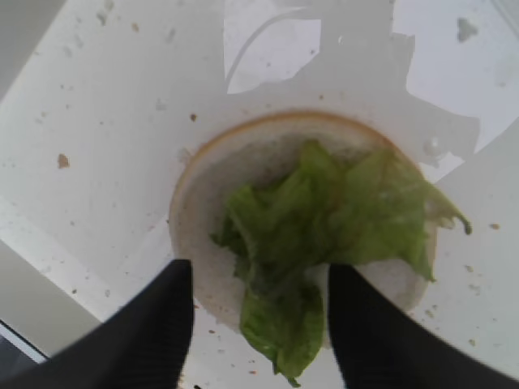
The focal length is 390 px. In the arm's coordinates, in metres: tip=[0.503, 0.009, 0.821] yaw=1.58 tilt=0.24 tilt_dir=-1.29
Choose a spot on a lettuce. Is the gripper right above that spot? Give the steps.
Lettuce: at (325, 236)
Where the gripper would land: (261, 291)
Error right in the picture ≈ 0.017 m
Error up in the picture ≈ 0.019 m
Picture right, in the arm's axes = (cos(yaw), sin(yaw)) = (cos(1.58), sin(1.58)) = (-0.009, 1.000)
Picture up, in the arm's axes = (-sin(yaw), cos(yaw)) = (-1.000, -0.009)
Move = error right × picture right + error up × picture up = 0.017 × (-0.009, 1.000) + 0.019 × (-1.000, -0.009) = (-0.019, 0.017) m
Target = tip + move = (0.503, 0.009) + (-0.019, 0.017) = (0.484, 0.026) m
Distance to move = √((-0.019)² + 0.017²) = 0.025 m
Lined up (within 0.02 m)? 0.025 ≥ 0.02, so no
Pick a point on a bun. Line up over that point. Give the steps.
Bun: at (203, 210)
Where the gripper would land: (261, 291)
Error right in the picture ≈ -0.027 m
Error up in the picture ≈ 0.010 m
Picture right, in the arm's axes = (cos(yaw), sin(yaw)) = (cos(1.58), sin(1.58)) = (-0.009, 1.000)
Picture up, in the arm's axes = (-sin(yaw), cos(yaw)) = (-1.000, -0.009)
Move = error right × picture right + error up × picture up = -0.027 × (-0.009, 1.000) + 0.010 × (-1.000, -0.009) = (-0.010, -0.027) m
Target = tip + move = (0.503, 0.009) + (-0.010, -0.027) = (0.493, -0.018) m
Distance to move = √((-0.010)² + (-0.027)²) = 0.029 m
Already lined up (within 0.02 m)? 0.029 ≥ 0.02, so no
